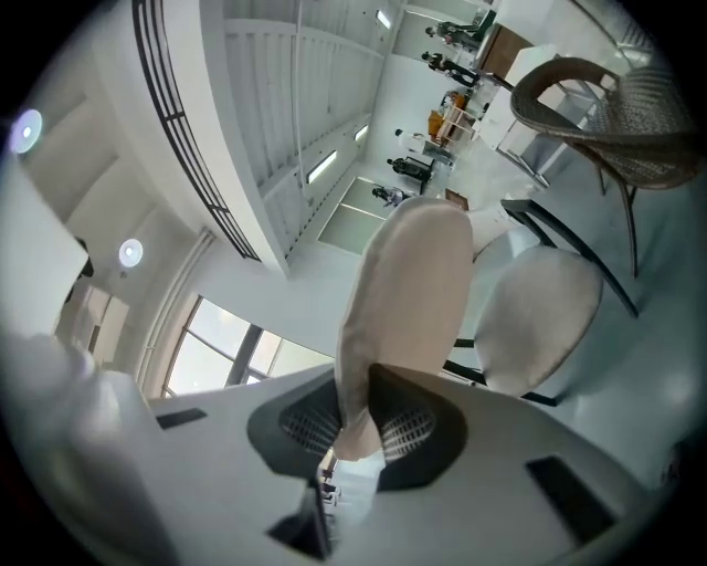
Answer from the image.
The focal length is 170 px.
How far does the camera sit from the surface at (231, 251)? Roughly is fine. The camera is 353 centimetres from the surface at (231, 251).
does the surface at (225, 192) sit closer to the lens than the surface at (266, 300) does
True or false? true
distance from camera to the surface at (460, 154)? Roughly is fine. The camera is 283 centimetres from the surface at (460, 154).
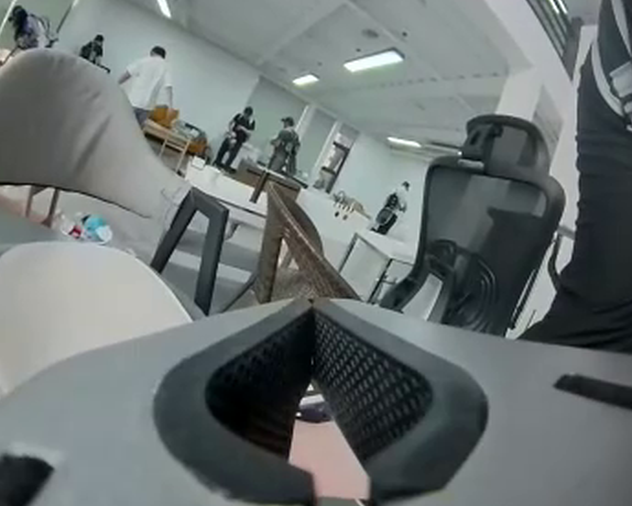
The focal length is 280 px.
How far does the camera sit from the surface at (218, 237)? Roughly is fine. The camera is 52 centimetres from the surface at (218, 237).
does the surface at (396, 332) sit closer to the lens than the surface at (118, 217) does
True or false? true
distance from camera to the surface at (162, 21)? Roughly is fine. The camera is 363 centimetres from the surface at (162, 21).
